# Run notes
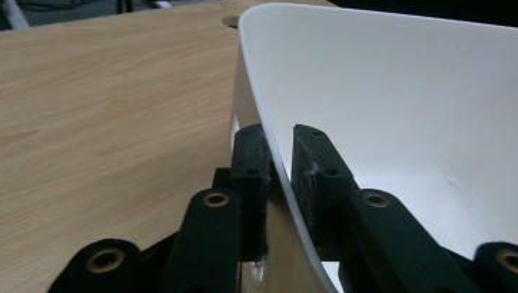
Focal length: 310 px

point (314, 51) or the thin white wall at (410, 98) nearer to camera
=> Of point (314, 51) and the thin white wall at (410, 98), the shallower in depth is point (314, 51).
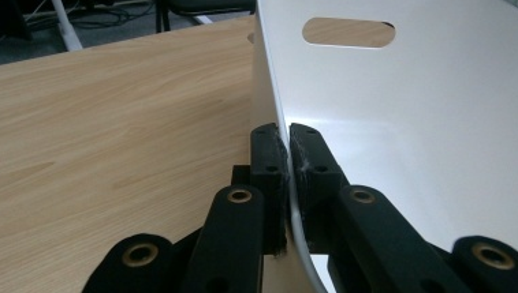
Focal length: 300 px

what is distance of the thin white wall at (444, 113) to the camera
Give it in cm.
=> In camera coordinates, the thin white wall at (444, 113) has a depth of 26.3 centimeters.
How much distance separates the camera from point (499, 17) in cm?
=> The distance from the camera to point (499, 17) is 22.3 centimeters.
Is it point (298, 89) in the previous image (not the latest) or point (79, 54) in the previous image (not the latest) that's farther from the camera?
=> Seen from the camera, of point (298, 89) in the previous image (not the latest) and point (79, 54) in the previous image (not the latest) the further one is point (79, 54) in the previous image (not the latest).
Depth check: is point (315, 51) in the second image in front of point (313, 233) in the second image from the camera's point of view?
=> No
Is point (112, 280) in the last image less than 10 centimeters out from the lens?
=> Yes
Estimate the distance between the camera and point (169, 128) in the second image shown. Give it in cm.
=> Point (169, 128) in the second image shown lies at roughly 30.2 centimeters from the camera.
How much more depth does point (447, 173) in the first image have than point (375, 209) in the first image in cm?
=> Behind point (375, 209) in the first image, at a greater camera distance, sits point (447, 173) in the first image, by 21.8 centimeters.
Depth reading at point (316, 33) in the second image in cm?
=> As far as I can tell, point (316, 33) in the second image is 49.7 centimeters from the camera.
